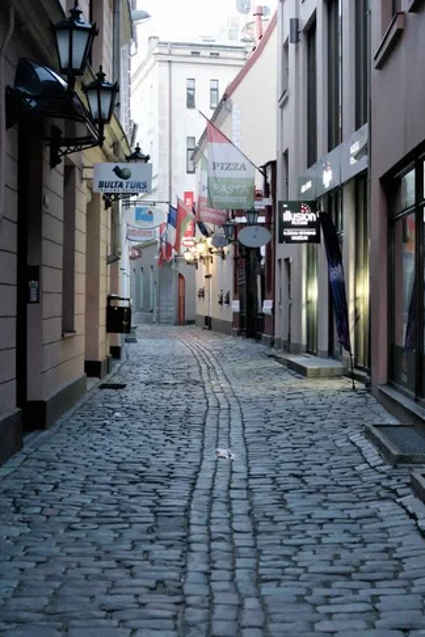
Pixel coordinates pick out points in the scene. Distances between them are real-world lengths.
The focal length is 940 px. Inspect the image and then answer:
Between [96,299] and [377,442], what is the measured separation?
8422 millimetres

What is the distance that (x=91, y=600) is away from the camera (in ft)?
15.6

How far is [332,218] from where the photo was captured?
1868cm

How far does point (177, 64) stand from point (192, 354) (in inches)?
1438

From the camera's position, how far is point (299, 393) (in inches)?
549

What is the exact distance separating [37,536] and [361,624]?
2.40 meters

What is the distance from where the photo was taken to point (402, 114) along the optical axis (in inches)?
412

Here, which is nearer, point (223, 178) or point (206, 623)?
point (206, 623)

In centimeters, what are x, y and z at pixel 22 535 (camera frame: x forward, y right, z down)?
(602, -120, 138)

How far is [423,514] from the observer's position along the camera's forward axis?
6.27 m

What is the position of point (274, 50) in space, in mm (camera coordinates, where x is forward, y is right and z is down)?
(30165, 2011, -8660)

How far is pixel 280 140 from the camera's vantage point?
25149 mm

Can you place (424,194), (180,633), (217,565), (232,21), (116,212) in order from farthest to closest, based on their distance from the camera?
(232,21) > (116,212) > (424,194) > (217,565) > (180,633)

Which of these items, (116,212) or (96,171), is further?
(116,212)

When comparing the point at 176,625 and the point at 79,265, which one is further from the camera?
the point at 79,265

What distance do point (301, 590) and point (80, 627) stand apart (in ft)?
4.02

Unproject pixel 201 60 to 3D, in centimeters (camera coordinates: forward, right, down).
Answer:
(5667, -68, -1560)

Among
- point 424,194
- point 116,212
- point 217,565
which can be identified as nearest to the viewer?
point 217,565

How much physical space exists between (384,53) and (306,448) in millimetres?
5093

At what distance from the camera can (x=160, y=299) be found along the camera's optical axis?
55184 millimetres

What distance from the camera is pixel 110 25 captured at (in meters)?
18.4

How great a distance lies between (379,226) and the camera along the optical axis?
40.0ft

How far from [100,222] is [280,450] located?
8.39 meters
